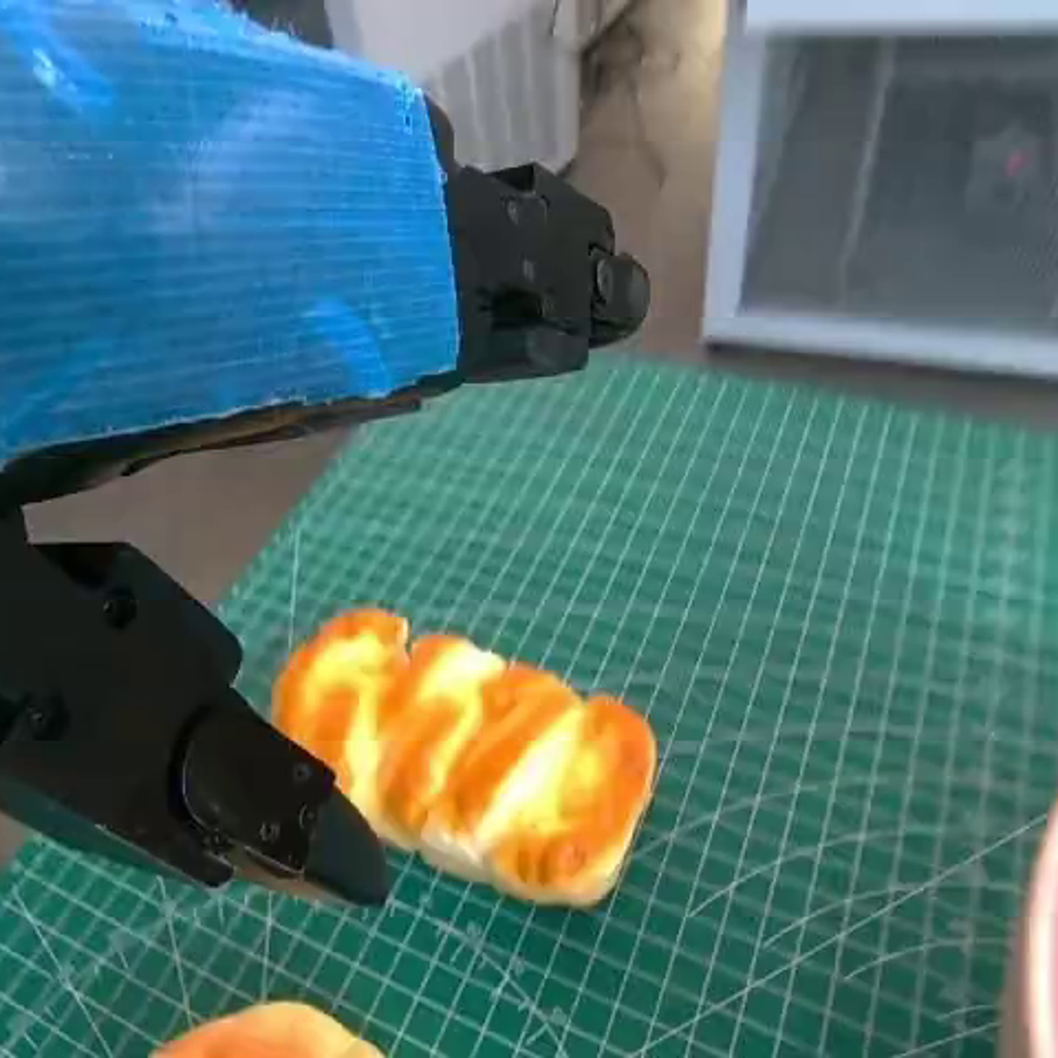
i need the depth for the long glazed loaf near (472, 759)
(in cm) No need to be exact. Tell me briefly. Somewhere near 22 centimetres.
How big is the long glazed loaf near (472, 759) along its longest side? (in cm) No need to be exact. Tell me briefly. Roughly 11 centimetres.
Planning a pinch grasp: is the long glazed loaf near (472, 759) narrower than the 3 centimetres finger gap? no
